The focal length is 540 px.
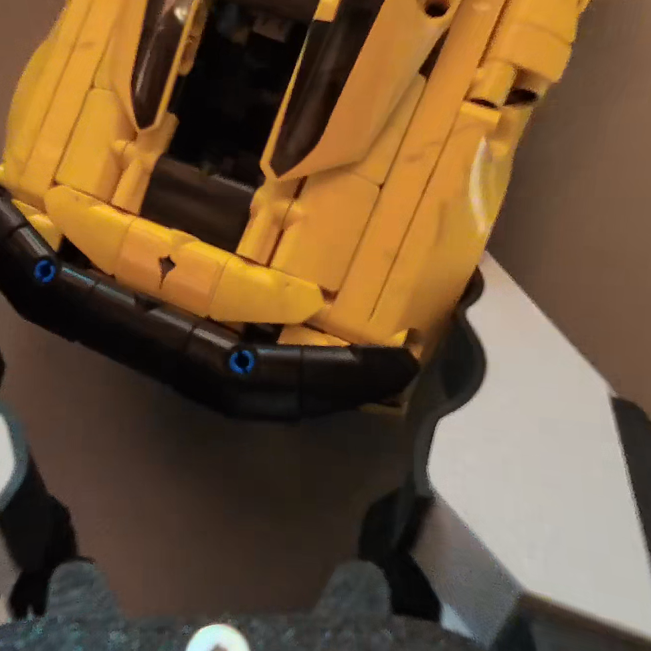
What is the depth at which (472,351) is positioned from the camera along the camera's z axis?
0.336 ft

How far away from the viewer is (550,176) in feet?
0.526

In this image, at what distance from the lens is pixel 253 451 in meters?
0.164

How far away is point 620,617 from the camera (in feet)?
0.215

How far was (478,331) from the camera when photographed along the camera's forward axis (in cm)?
10.4

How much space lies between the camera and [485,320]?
10.7 cm

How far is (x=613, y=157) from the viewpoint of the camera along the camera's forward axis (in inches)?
6.28

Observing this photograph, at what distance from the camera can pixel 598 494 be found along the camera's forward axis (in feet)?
0.256

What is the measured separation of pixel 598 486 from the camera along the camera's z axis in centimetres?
7.9
